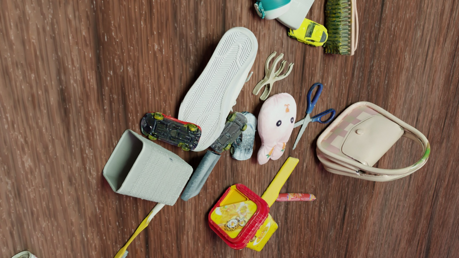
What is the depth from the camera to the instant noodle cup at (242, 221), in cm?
71.2
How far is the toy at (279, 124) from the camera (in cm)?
71.4
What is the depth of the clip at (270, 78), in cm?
67.8
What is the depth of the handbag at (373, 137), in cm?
77.2
